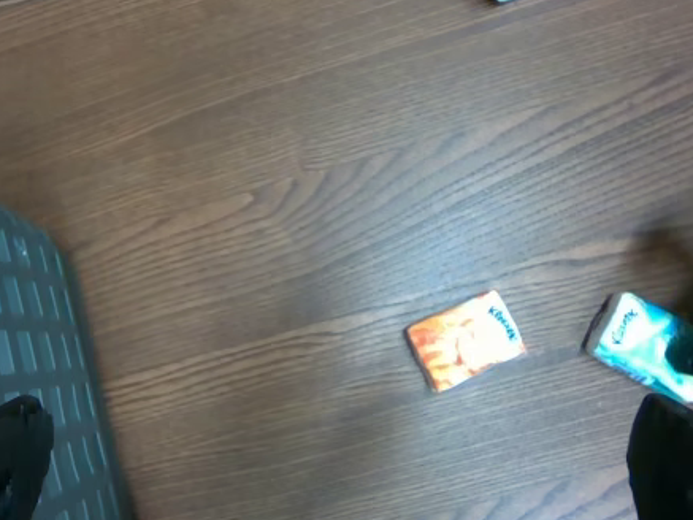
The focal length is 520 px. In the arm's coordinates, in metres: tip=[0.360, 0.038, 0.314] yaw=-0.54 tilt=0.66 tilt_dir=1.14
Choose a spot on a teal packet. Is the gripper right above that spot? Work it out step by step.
Teal packet: at (633, 328)
Going straight down, the gripper lands at: (356, 365)
Offset right in the image: about 0.199 m
Offset up in the image: about 0.027 m
Image right, in the arm's axes = (cos(yaw), sin(yaw)) = (cos(-0.54), sin(-0.54)) = (0.858, -0.514)
Image up, in the arm's axes = (-sin(yaw), cos(yaw)) = (0.514, 0.858)
Move = offset right * image right + offset up * image up = 0.199 * (0.858, -0.514) + 0.027 * (0.514, 0.858) = (0.185, -0.079) m
New position = tip + move = (0.360, 0.038) + (0.185, -0.079) = (0.545, -0.041) m
Length of the move = sqrt(0.185^2 + (-0.079)^2) = 0.201 m
Lined up (within 0.02 m)? 0.201 >= 0.02, so no
